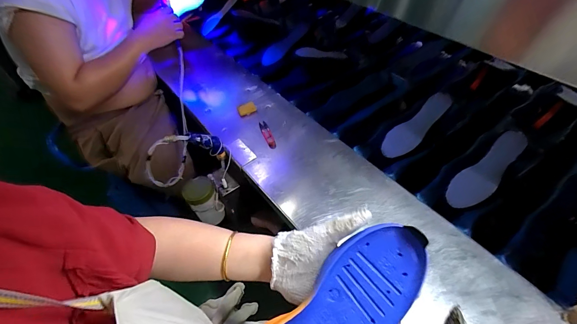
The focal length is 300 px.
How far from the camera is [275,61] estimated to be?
1090 millimetres

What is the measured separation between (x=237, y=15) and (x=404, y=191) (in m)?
0.95

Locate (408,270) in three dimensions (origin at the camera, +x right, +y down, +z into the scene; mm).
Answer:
(127, 115, 315)

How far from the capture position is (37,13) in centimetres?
64.5

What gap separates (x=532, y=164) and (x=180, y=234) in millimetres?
809

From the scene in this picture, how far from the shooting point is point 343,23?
130.0 cm

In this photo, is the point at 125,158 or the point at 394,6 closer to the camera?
the point at 394,6

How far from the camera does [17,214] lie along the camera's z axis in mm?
196

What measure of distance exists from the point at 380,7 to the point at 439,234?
421 millimetres

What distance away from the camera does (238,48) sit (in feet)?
3.76

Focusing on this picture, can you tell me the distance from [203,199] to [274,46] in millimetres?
641

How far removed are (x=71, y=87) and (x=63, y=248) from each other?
2.214ft

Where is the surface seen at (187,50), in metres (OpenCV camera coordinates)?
(-0.375, -0.414, 1.105)

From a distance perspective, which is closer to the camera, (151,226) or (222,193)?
(151,226)

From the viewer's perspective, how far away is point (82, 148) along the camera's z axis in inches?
36.61

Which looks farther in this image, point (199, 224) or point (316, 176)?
point (316, 176)

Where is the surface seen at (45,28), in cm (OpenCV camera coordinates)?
(-54.1, -29.7, 66.1)

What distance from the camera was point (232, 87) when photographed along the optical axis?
3.175ft

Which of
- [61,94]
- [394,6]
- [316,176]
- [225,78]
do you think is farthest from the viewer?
[225,78]

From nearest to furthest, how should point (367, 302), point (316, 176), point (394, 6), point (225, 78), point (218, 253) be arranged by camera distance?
1. point (367, 302)
2. point (218, 253)
3. point (394, 6)
4. point (316, 176)
5. point (225, 78)

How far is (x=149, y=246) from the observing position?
351mm

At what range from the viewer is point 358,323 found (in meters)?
0.32

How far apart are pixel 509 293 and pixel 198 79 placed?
991 millimetres
